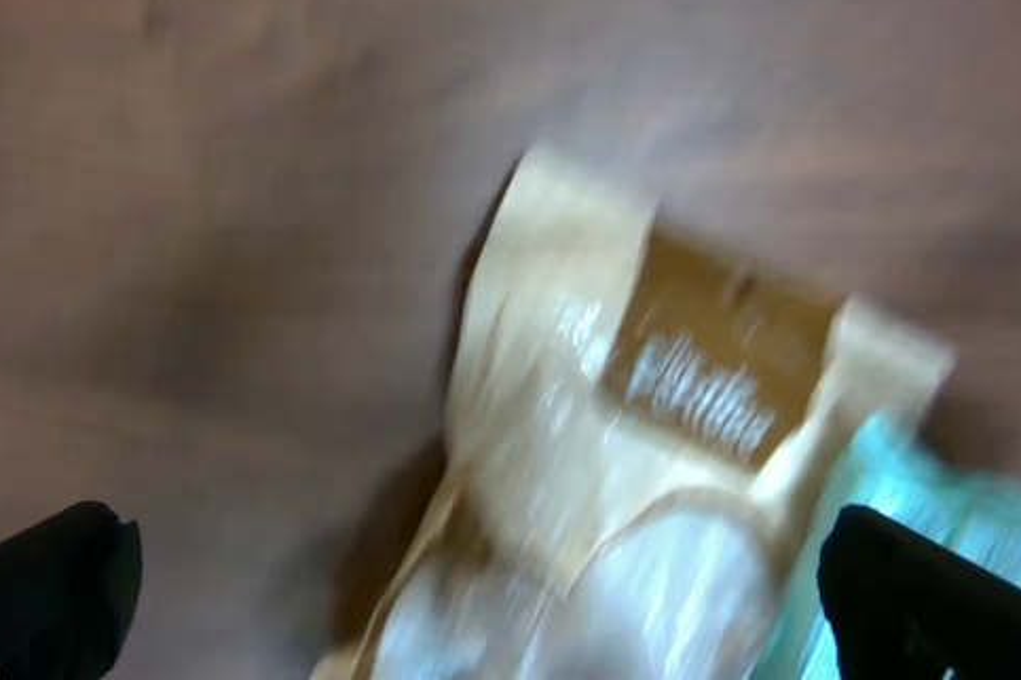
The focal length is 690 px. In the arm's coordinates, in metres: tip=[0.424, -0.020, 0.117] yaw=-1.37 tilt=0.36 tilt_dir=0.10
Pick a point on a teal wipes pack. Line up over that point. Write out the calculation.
Teal wipes pack: at (998, 520)
Where the gripper would land: (435, 371)
Error right in the picture: about 0.159 m
Error up in the picture: about -0.035 m
Picture right, in the arm's axes = (cos(yaw), sin(yaw)) = (cos(-1.37), sin(-1.37)) = (0.199, -0.980)
Picture up, in the arm's axes = (-sin(yaw), cos(yaw)) = (0.980, 0.199)
Move = error right * picture right + error up * picture up = 0.159 * (0.199, -0.980) + (-0.035) * (0.980, 0.199) = (-0.003, -0.163) m
New position = tip + move = (0.424, -0.020) + (-0.003, -0.163) = (0.421, -0.183) m
Length of the move = sqrt((-0.003)^2 + (-0.163)^2) = 0.163 m
Lined up before moving (within 0.02 m)? 0.163 >= 0.02, so no
